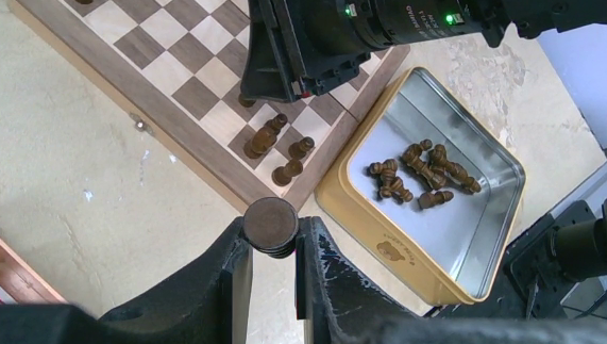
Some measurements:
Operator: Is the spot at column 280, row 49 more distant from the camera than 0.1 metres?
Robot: Yes.
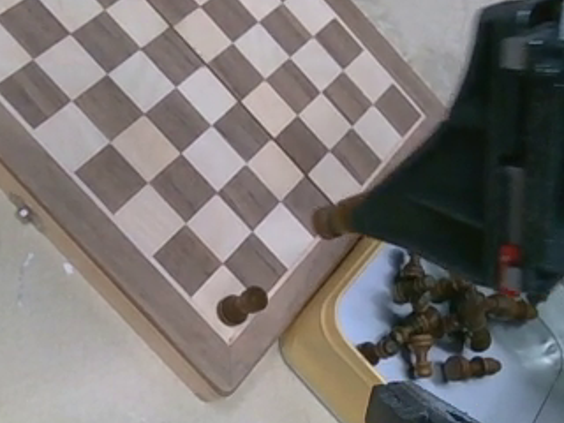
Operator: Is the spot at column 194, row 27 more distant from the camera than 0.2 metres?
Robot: Yes.
